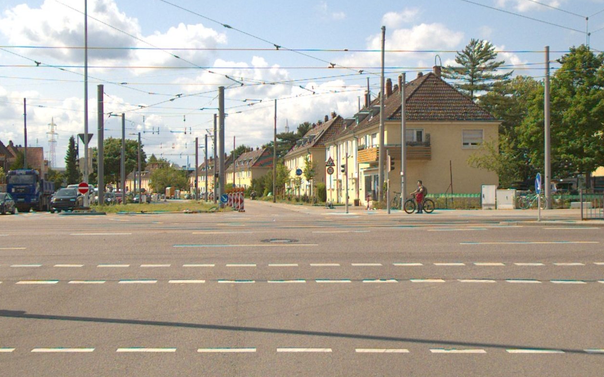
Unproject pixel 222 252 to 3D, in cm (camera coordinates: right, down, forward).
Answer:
(-150, 116, 1487)

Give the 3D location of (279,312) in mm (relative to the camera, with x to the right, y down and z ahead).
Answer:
(-261, 1344, 8902)

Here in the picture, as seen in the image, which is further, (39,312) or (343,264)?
(343,264)

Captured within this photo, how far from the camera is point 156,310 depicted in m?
9.03

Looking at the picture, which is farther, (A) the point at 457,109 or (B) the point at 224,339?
(A) the point at 457,109

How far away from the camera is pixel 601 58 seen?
44031mm

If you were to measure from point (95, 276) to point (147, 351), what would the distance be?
16.5 ft

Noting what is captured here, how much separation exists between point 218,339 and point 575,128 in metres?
43.0

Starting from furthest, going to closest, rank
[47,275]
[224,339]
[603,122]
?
[603,122] → [47,275] → [224,339]

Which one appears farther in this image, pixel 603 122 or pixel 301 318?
pixel 603 122

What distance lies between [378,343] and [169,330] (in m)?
2.08

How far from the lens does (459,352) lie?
23.0 feet

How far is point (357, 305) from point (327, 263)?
12.4ft

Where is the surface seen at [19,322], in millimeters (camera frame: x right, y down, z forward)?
(-2966, 1340, 8254)

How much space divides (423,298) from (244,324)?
2.76 metres

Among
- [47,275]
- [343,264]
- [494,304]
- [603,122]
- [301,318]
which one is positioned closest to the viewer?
[301,318]

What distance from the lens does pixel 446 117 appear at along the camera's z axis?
5984 centimetres

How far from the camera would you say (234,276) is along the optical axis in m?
11.7

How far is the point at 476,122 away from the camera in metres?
60.1

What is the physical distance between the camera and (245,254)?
14.4 metres

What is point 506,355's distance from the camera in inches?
271

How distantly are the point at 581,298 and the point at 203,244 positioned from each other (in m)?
8.49

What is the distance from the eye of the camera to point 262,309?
351 inches
